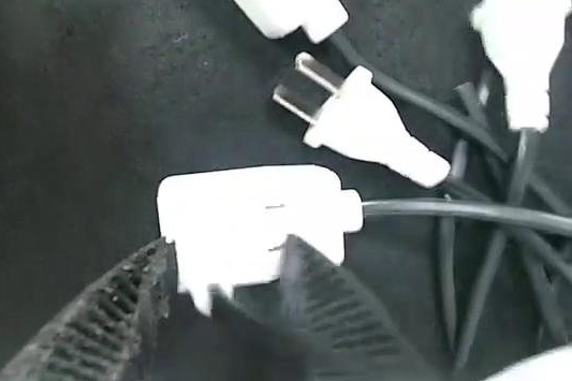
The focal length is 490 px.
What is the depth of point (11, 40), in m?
0.14
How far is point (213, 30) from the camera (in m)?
0.14
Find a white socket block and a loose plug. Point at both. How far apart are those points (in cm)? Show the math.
White socket block: pixel (250, 214), depth ≈ 12.8 cm
Loose plug: pixel (357, 122), depth ≈ 13.4 cm
Difference in the image plane ≈ 3.9 cm
Depth difference = 13.4 - 12.8 = 0.6 cm
Straight-line distance = √(difference in the image plane² + depth difference²) = √(3.9² + 0.6²) = 3.9 cm
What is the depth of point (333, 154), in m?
0.15
